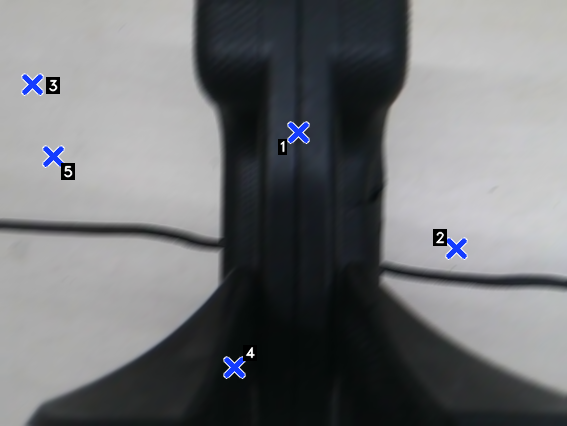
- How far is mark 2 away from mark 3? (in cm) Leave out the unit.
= 35.8
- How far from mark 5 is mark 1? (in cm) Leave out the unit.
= 31.3
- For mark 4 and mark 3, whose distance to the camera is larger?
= mark 3
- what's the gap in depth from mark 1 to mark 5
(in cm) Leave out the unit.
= 24.9
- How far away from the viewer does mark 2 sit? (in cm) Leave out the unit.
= 31.9
